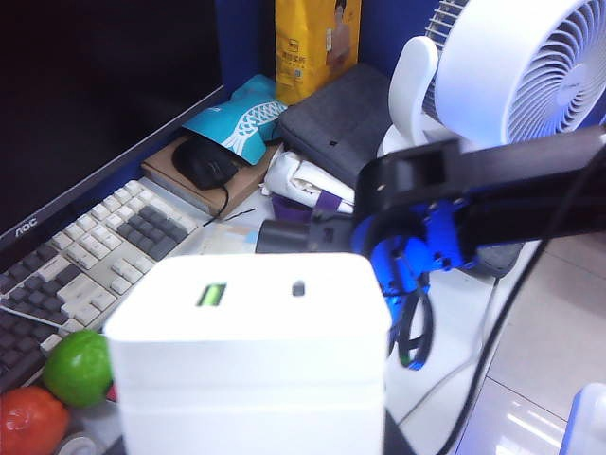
Estimate depth: point 356,209. Give it in cm. Roughly is fine. Tell me briefly.
Answer:
Estimated at 27 centimeters.
What's the distance to point 529,298 from the camera position? Give it in cm. Roughly is fine. Tell me briefly.
Answer:
Looks like 158 centimeters.
Of point 103,262 and point 569,266, which lies nearer to the camera? Answer in a sentence.
Answer:
That would be point 103,262.
What depth would a depth sensor at the camera report for point 401,16? Give it in cm. Roughly is fine. Answer in a sentence.
Answer:
The depth is 77 centimeters.
Guess how far point 554,80 is from the lens. Give it in cm. Roughly is fine. Tell me briefly.
Answer:
Estimated at 45 centimeters.
Report the depth value at point 533,275. Give it in cm. Roughly is fine. Answer in a sentence.
Answer:
It's roughly 165 centimeters from the lens.
